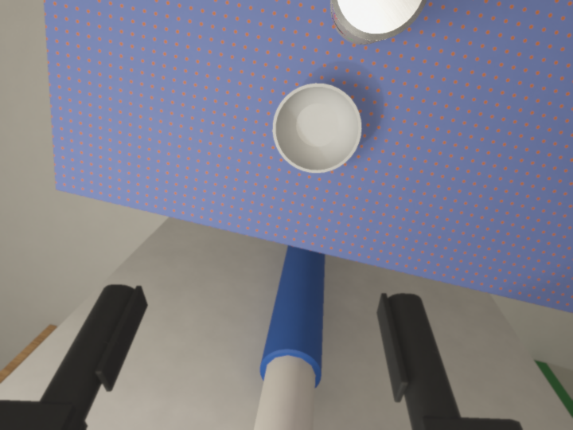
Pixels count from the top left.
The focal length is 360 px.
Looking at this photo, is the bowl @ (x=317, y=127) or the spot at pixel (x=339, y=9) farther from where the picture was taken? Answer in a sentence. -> Of the pair the bowl @ (x=317, y=127) and the spot at pixel (x=339, y=9), the one farther out is the bowl @ (x=317, y=127).
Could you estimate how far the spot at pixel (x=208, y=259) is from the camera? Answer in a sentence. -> From the look of it, the spot at pixel (x=208, y=259) is 81.7 cm from the camera.
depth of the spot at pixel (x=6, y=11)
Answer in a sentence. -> The spot at pixel (x=6, y=11) has a depth from the camera of 105.1 cm.
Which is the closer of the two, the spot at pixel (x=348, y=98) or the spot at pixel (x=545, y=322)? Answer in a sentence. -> From the camera's viewpoint, the closer of the spot at pixel (x=348, y=98) and the spot at pixel (x=545, y=322) is the spot at pixel (x=348, y=98).
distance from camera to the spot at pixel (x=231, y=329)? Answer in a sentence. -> From the look of it, the spot at pixel (x=231, y=329) is 64.0 cm from the camera.
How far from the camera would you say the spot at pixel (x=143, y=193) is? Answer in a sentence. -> The distance between the lens and the spot at pixel (x=143, y=193) is 45.8 cm.
